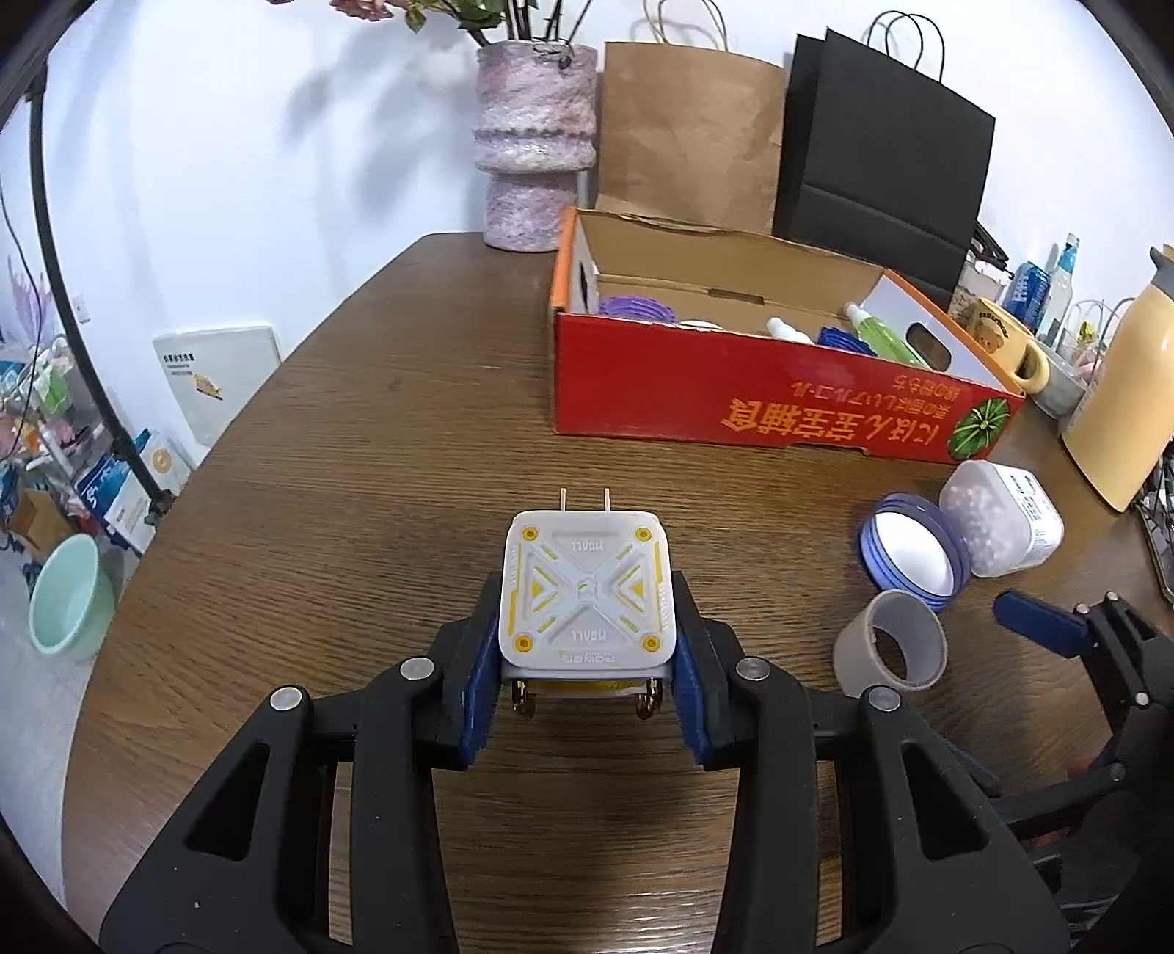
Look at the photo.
Input: How far is the brown paper bag seen at (690, 125) located from the round brown wooden table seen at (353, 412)?
Output: around 437 millimeters
Input: How far is the black paper bag seen at (881, 140) located from the pink mottled vase seen at (533, 140)?
Output: around 371 millimeters
Input: How far is the white plug adapter seen at (588, 588) located from the green bottle seen at (881, 335)?
Output: around 376 millimeters
